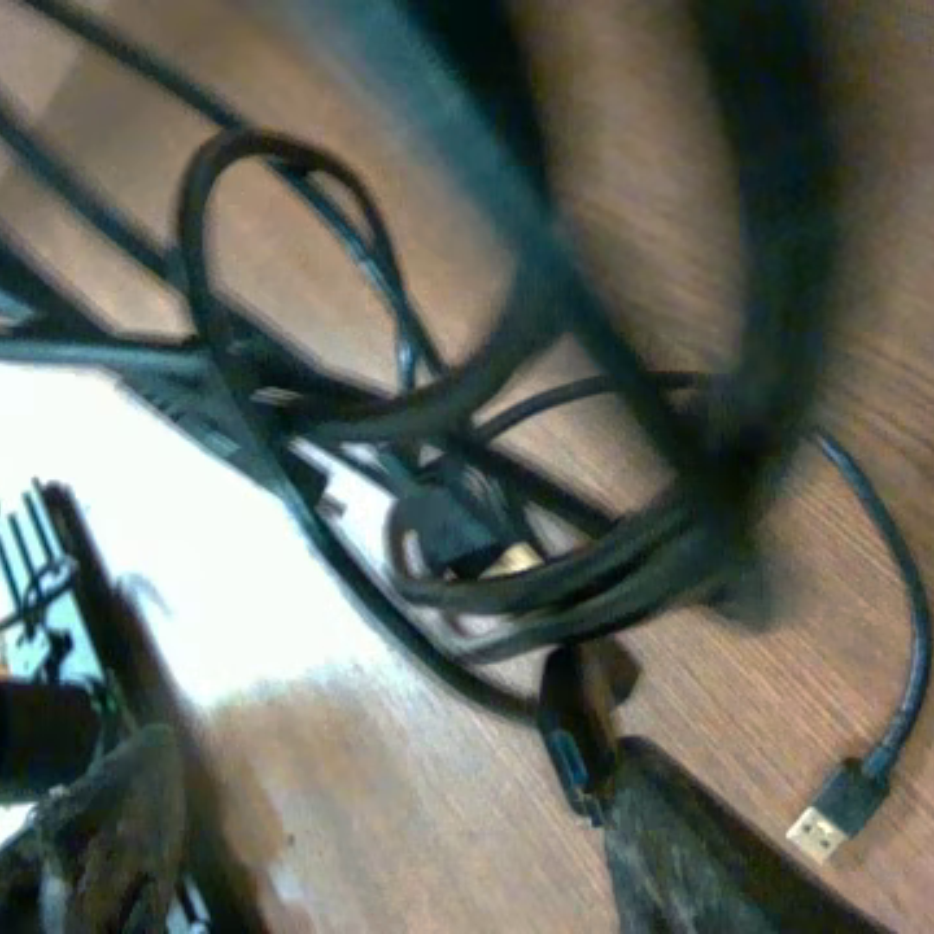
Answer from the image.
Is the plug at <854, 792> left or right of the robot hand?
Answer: Right.
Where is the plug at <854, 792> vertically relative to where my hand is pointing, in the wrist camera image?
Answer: Down by 12.7 centimeters.
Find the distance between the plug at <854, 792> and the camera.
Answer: 25.7 centimeters.
